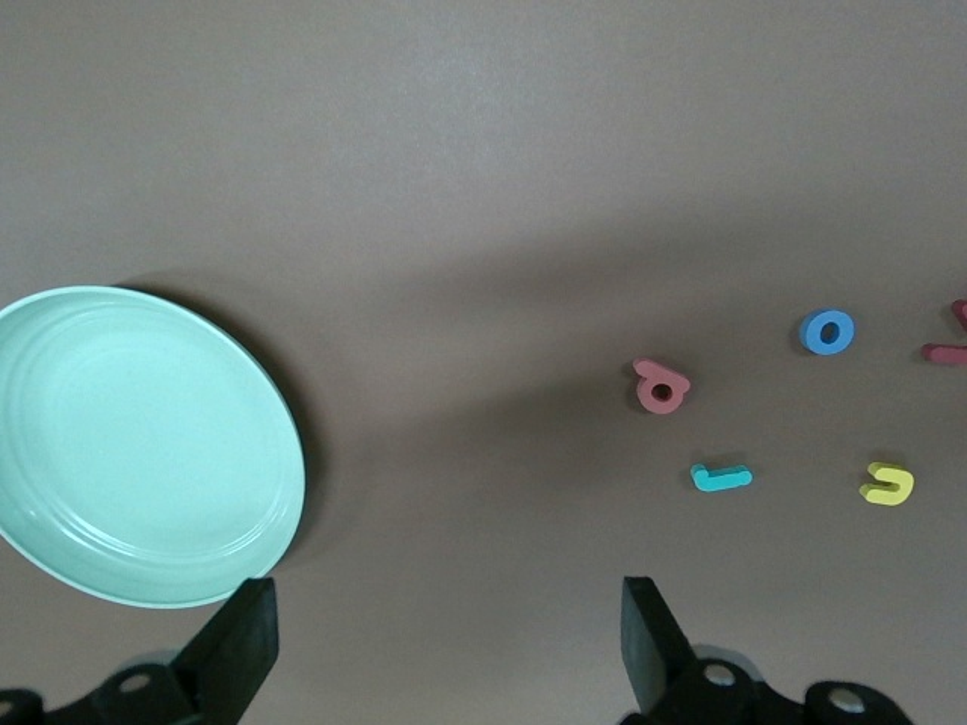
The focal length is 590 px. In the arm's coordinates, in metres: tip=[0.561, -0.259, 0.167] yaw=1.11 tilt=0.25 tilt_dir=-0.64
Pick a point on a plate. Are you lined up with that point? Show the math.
Plate: at (153, 472)
Going straight down, the gripper lands at: (482, 378)
Offset right in the picture ≈ -0.198 m
Offset up in the picture ≈ -0.056 m
Picture right, in the arm's axes = (cos(yaw), sin(yaw)) = (cos(1.11), sin(1.11)) = (0.445, 0.896)
Picture up, in the arm's axes = (-sin(yaw), cos(yaw)) = (-0.896, 0.445)
Move = offset right * picture right + offset up * picture up = -0.198 * (0.445, 0.896) + (-0.056) * (-0.896, 0.445) = (-0.038, -0.202) m
Goal = tip + move = (0.561, -0.259) + (-0.038, -0.202) = (0.523, -0.461) m
Length of the move = sqrt((-0.038)^2 + (-0.202)^2) = 0.206 m
Lined up (within 0.02 m)? 0.206 >= 0.02, so no
